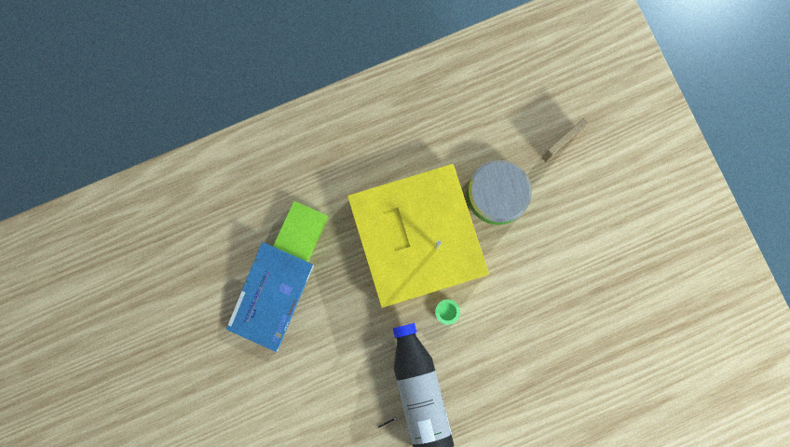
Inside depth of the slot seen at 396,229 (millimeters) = 3
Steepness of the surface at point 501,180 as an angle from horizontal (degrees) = 0
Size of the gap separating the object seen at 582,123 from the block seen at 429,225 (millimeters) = 125
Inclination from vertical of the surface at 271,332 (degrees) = 77
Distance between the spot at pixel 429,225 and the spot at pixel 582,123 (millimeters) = 246
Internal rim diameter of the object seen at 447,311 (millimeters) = 24
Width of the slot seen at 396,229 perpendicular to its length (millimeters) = 21
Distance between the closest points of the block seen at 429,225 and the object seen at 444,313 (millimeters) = 15
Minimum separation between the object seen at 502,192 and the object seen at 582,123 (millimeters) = 39
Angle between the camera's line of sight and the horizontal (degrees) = 82
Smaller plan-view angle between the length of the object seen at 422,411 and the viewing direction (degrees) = 15
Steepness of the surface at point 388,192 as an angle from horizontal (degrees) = 0
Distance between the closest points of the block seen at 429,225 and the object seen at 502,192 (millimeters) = 8
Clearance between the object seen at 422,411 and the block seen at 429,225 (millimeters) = 30
